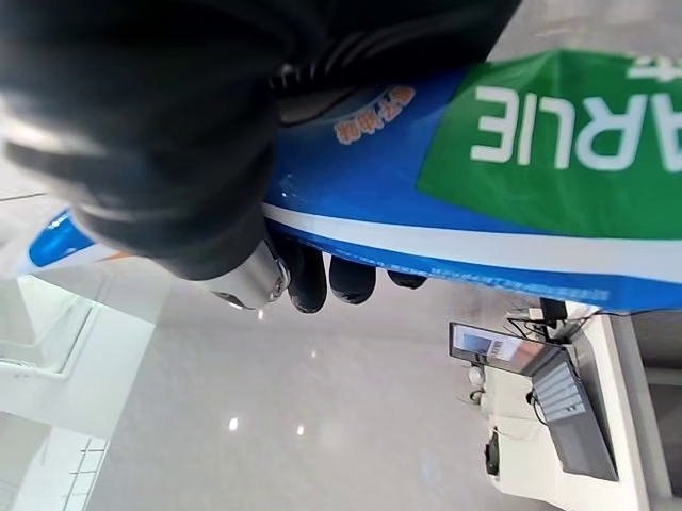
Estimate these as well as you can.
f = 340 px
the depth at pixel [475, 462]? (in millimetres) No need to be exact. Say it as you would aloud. one thousand two hundred fifty-three millimetres
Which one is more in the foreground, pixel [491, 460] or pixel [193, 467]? pixel [491, 460]
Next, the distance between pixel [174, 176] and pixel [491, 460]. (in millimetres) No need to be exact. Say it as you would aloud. one thousand three hundred fifty millimetres
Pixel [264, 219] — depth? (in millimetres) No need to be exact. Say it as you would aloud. ninety-four millimetres
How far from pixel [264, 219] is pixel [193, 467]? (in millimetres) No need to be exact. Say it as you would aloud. one thousand seven hundred thirty-six millimetres
